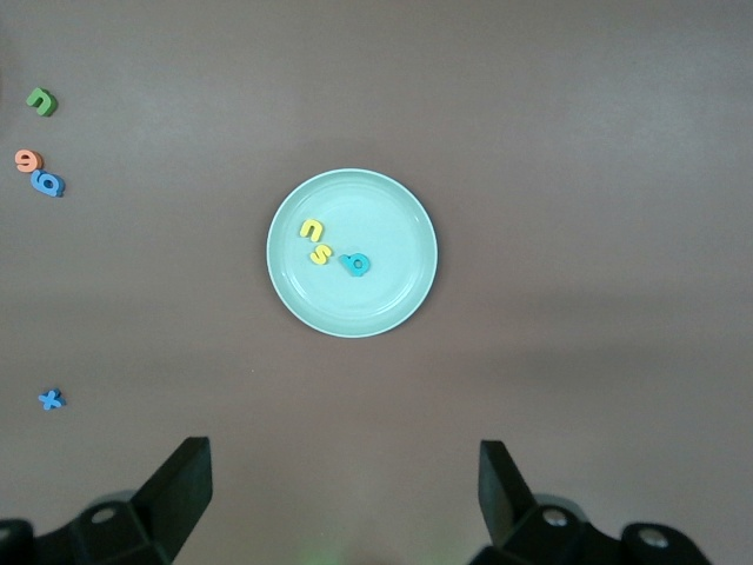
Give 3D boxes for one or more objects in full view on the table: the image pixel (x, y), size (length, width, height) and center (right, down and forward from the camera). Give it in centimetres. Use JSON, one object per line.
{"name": "light blue plate", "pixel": [332, 214], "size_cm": [19.4, 19.2, 2.1], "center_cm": [-2.9, -3.3, 54.5]}

